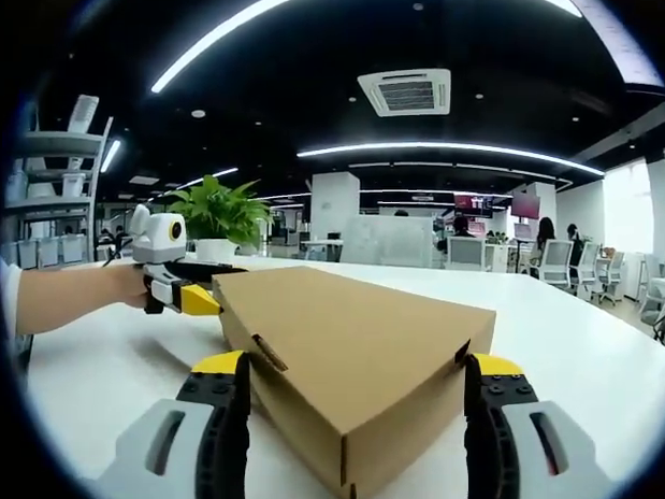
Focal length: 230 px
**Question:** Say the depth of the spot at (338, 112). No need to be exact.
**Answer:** Around 276 cm.

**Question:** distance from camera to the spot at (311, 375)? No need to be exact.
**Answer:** Estimated at 9 cm.

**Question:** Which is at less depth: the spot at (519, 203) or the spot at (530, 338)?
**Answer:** Closer: the spot at (530, 338)

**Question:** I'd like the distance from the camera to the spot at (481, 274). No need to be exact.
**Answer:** I'd estimate 78 cm.

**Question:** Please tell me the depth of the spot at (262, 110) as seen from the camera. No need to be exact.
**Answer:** About 266 cm from the camera.

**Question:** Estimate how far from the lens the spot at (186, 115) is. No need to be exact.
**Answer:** Roughly 240 cm from the viewpoint.

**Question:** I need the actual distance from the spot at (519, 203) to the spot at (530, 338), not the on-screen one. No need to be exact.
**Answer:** Just about 329 cm.

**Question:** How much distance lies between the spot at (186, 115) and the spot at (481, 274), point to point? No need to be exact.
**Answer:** Estimated: 388 cm.

